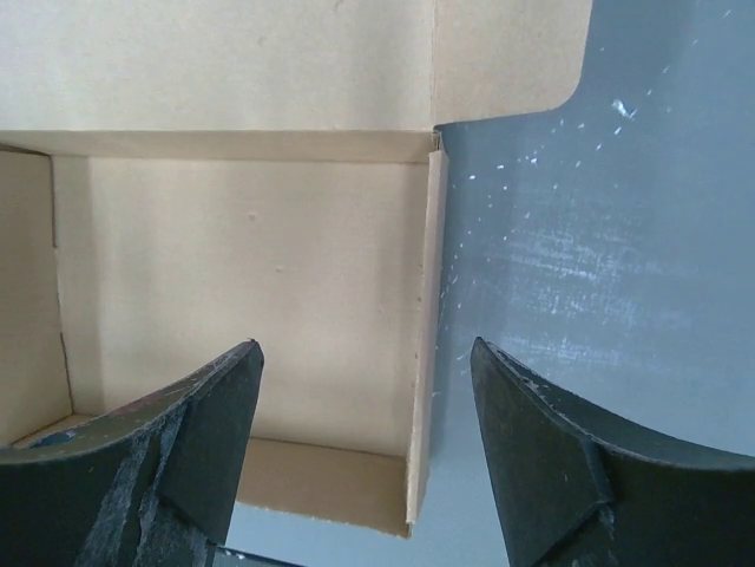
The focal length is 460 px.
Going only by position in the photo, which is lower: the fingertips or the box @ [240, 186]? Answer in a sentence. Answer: In the photo, the fingertips appear lower than the box @ [240, 186].
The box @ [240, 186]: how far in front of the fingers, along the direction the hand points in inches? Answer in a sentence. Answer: The forward distance from the fingertips along the tool axis to the box is 5.7in.
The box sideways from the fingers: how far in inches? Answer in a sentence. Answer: The arm's lateral step to align the jaws with the box is 3.1in to the left.
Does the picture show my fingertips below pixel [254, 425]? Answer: No.
